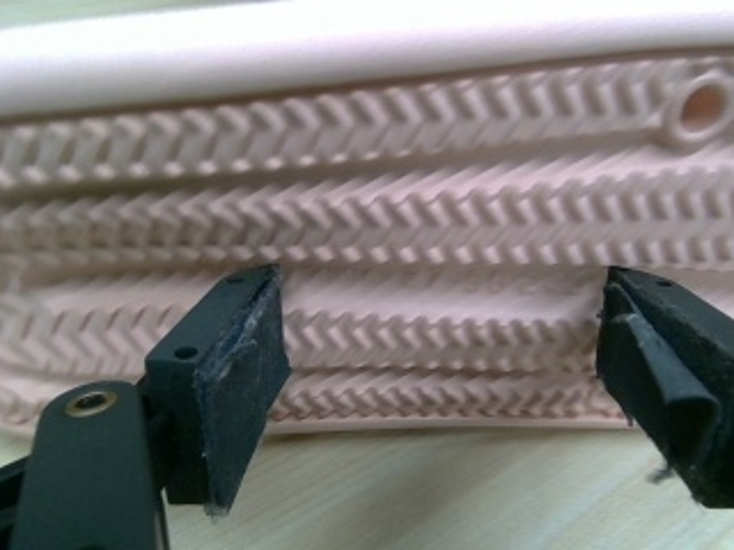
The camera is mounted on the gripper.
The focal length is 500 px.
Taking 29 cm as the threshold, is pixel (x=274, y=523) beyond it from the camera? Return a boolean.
False
